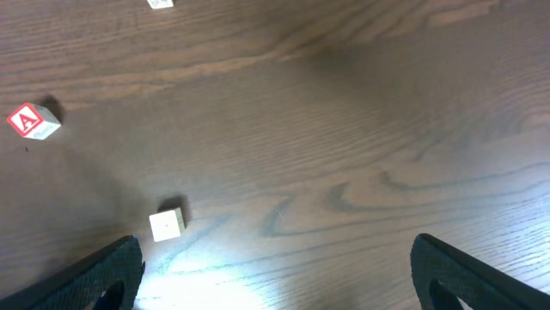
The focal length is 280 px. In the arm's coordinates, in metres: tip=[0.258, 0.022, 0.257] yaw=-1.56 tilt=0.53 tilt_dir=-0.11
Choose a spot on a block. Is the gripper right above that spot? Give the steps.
Block: pixel (33, 120)
Going straight down, the gripper lands at: (258, 201)
Gap right in the picture ≈ -0.260 m
Gap up in the picture ≈ 0.092 m
Picture right, in the arm's axes = (cos(yaw), sin(yaw)) = (cos(-1.56), sin(-1.56)) = (0.011, -1.000)
Picture up, in the arm's axes = (-sin(yaw), cos(yaw)) = (1.000, 0.011)
Move = gap right · picture right + gap up · picture up = -0.260 · (0.011, -1.000) + 0.092 · (1.000, 0.011) = (0.089, 0.261) m
Target = tip + move = (0.258, 0.022) + (0.089, 0.261) = (0.347, 0.283) m
Length of the move = √(0.089² + 0.261²) = 0.276 m
Lined up (within 0.02 m)? 0.276 ≥ 0.02, so no
